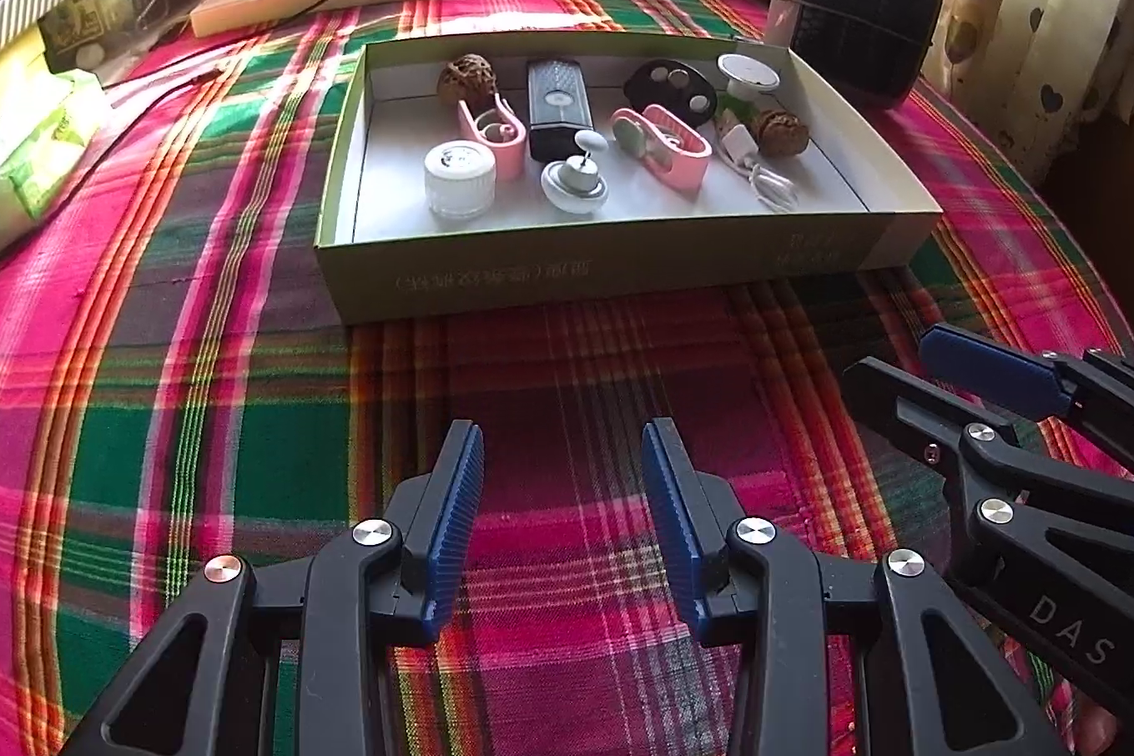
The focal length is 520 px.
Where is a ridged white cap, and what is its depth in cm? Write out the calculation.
Location: (461, 177)
Edge pixels: (425, 181), (496, 181)
Size in pixels = 496 − 425 = 71 px
Physical size ≈ 2.6 cm
Depth = focal length × physical size ÷ size in pixels = 520 × 2.6 ÷ 71 = 19.0 cm
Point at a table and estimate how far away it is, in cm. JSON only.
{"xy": [143, 370], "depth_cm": 14.0}
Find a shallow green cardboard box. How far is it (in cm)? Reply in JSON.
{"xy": [602, 270], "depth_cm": 16.1}
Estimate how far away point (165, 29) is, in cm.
35.6
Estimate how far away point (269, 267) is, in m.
0.17
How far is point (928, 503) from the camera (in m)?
0.13
